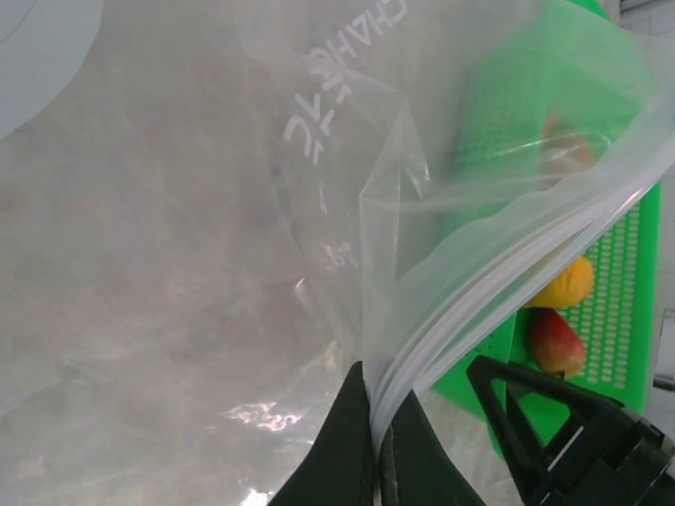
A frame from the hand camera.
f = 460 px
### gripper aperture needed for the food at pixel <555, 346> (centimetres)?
About 4.5 centimetres

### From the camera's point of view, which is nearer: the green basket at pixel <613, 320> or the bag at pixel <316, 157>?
The bag

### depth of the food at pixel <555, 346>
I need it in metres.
About 0.423 metres

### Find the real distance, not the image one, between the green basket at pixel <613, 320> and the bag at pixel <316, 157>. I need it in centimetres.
About 34.6 centimetres

